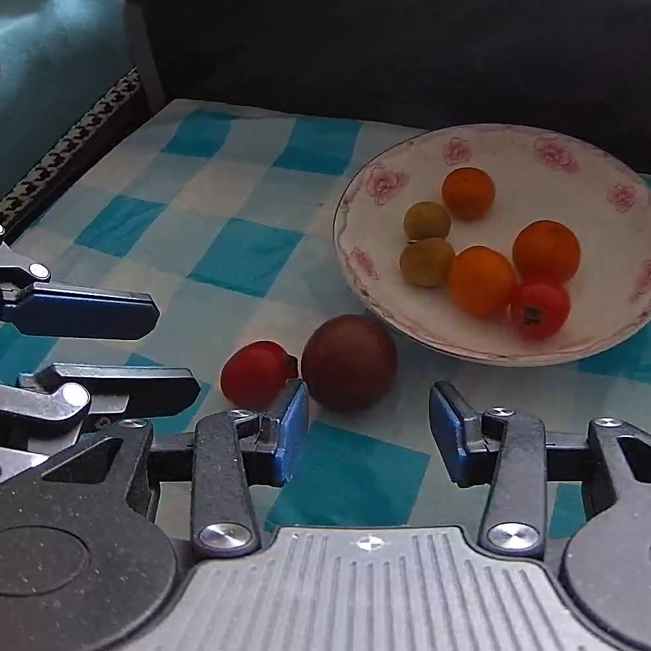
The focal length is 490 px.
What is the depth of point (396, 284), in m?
0.250
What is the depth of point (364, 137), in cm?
34.6
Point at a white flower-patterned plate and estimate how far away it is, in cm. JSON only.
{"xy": [545, 174], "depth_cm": 29.2}
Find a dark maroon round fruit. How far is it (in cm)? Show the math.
Pixel: (350, 356)
Edges: (300, 363), (397, 363)
Apparent span = 397 - 300 = 97 px
True span ≈ 4.1 cm
Distance = focal length * true span / apparent span = 490 * 4.1 / 97 = 20.7 cm
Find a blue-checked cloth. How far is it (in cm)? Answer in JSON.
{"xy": [210, 210], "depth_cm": 32.1}
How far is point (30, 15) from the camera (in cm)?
30.1
